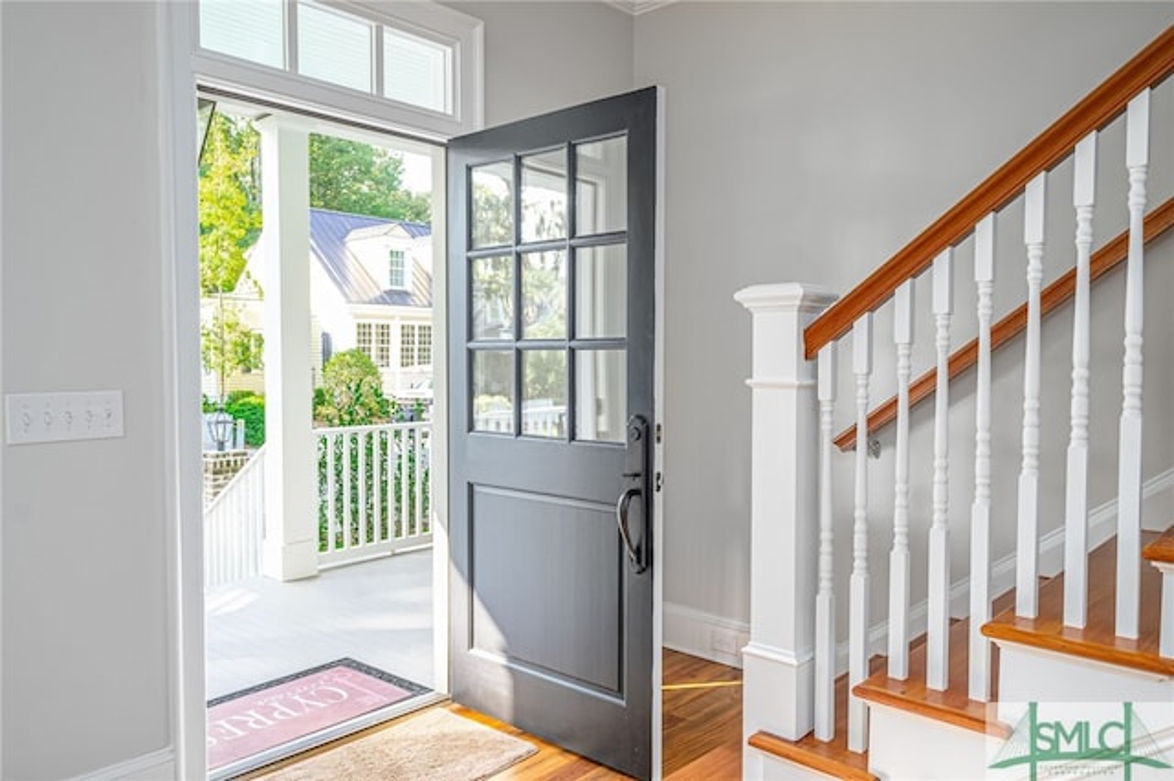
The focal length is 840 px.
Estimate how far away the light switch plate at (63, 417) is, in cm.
211.3
